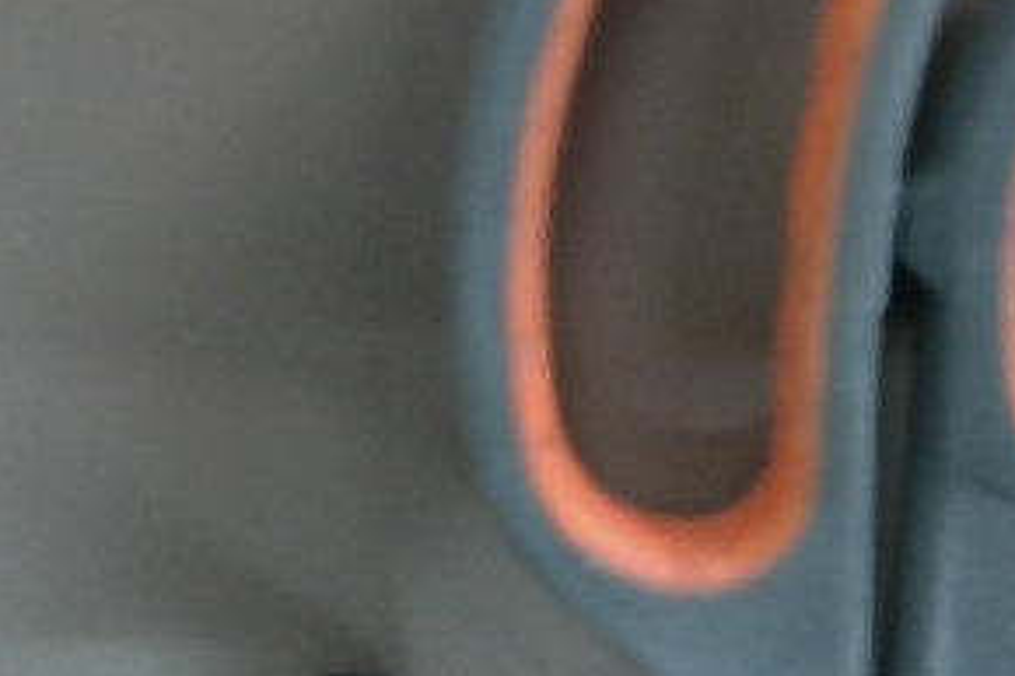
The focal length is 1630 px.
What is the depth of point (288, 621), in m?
0.139
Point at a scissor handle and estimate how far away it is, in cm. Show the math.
Position in the image: (740, 600)
Opposite edges: (456, 298), (877, 339)
Apparent span = √((877 − 456)² + (339 − 298)²) = 423 px
Physical span ≈ 3.5 cm
Distance from the camera = focal length × physical span ÷ apparent span = 1630 × 3.5 ÷ 423 = 13.5 cm
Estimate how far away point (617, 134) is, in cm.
13.4
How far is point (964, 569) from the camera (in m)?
0.135
